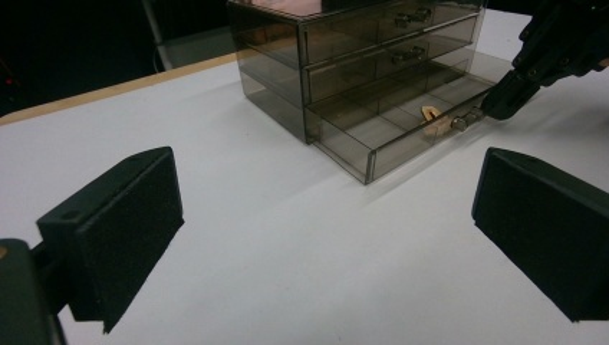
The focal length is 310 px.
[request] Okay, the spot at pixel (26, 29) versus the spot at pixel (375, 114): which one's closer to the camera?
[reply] the spot at pixel (375, 114)
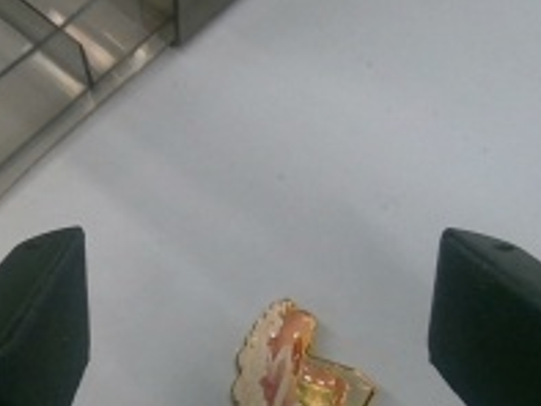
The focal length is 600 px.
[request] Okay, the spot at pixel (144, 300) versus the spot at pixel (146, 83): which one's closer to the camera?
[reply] the spot at pixel (144, 300)
